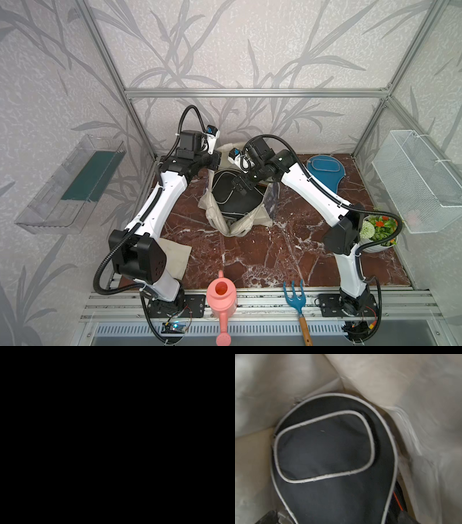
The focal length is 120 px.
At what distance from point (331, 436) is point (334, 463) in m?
0.036

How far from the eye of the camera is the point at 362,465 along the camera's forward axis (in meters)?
0.168

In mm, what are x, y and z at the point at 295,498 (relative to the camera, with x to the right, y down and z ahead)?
(-86, 89, 179)

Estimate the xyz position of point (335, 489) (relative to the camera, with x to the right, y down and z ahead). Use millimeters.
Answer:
(-18, 68, 169)

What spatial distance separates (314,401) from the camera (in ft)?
0.584

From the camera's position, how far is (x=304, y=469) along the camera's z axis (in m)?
0.173

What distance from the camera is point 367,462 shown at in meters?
0.168

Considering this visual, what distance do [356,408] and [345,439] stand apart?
0.138 feet

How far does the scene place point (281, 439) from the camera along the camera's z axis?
7.13 inches

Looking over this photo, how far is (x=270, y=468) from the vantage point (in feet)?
0.646

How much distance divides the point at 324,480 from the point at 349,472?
0.038 metres

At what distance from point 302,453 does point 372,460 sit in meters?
0.102

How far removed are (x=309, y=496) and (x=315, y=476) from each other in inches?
1.26

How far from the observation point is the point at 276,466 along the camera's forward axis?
0.184 m

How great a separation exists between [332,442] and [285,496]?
11.6 centimetres

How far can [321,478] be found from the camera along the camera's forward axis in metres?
0.171

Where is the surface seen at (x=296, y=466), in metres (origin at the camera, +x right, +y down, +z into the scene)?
(-0.081, 0.039, 0.176)

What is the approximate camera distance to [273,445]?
187 mm
